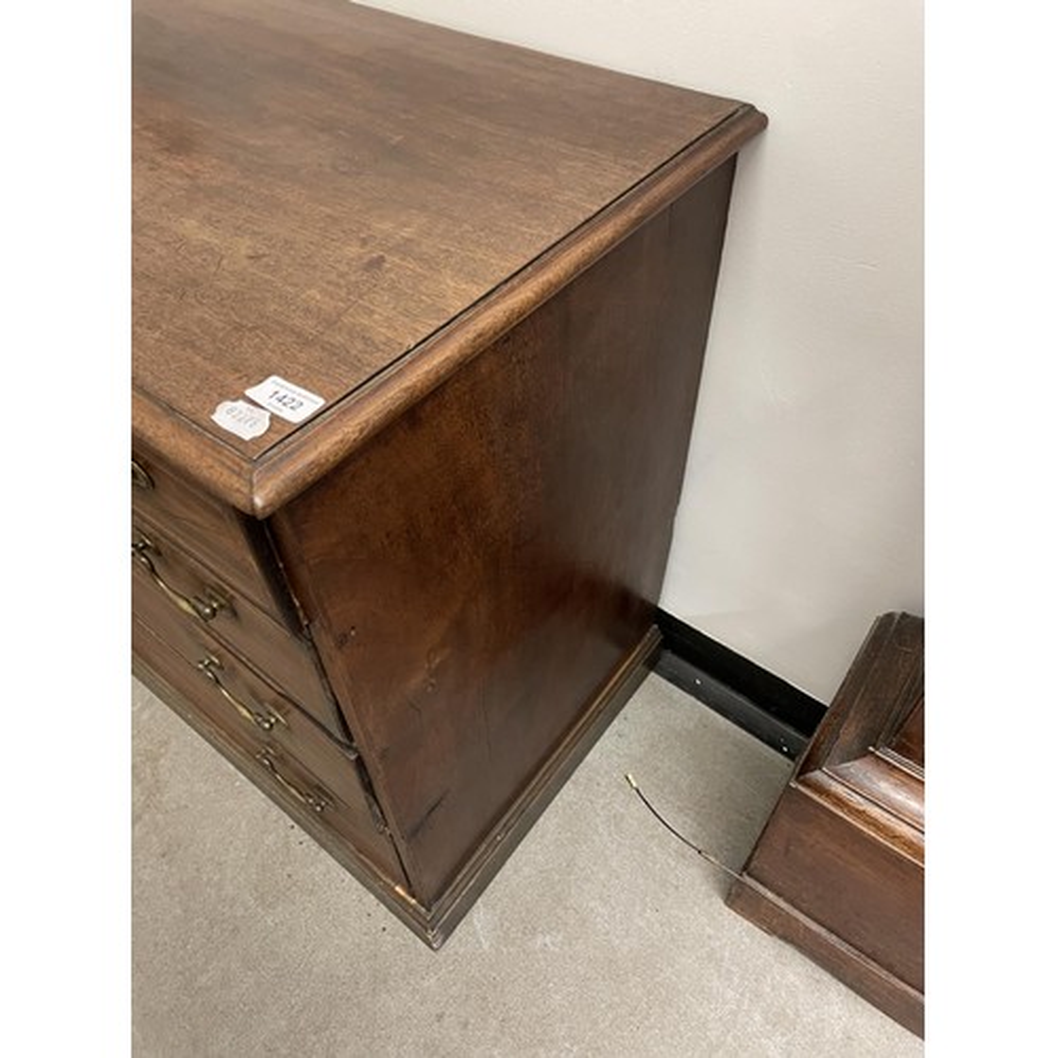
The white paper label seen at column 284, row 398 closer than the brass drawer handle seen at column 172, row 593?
yes

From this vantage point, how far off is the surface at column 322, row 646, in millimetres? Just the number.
942

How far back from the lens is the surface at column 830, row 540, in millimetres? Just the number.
1347

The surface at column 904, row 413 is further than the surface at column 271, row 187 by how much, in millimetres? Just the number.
181

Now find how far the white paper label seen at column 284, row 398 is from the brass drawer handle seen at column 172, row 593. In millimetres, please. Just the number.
382

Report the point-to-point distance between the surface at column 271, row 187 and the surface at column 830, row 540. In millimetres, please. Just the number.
742

